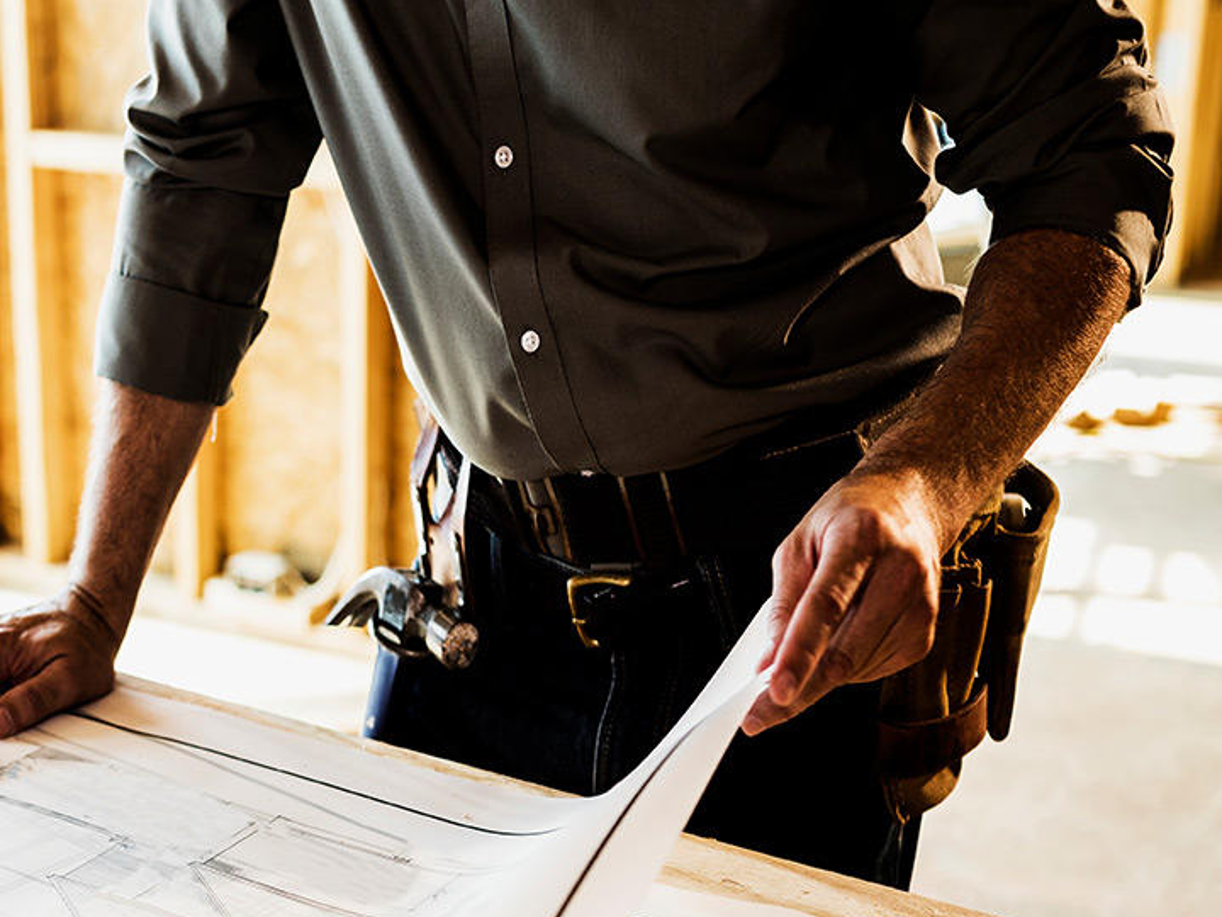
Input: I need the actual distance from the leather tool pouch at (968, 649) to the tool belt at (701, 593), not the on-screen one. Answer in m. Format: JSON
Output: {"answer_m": 0.22}
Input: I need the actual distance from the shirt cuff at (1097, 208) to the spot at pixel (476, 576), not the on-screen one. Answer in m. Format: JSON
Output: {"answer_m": 0.61}
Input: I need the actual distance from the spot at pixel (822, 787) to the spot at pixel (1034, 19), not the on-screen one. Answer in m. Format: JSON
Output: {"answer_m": 0.61}
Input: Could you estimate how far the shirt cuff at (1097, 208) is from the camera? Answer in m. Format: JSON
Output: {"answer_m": 1.73}
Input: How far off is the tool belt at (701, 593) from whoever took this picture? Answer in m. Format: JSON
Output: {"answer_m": 1.98}
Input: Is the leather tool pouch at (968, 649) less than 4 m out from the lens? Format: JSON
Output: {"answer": true}
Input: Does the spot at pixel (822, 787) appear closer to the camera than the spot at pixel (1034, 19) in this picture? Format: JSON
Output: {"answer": false}
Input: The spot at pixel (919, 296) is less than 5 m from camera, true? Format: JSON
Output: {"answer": true}
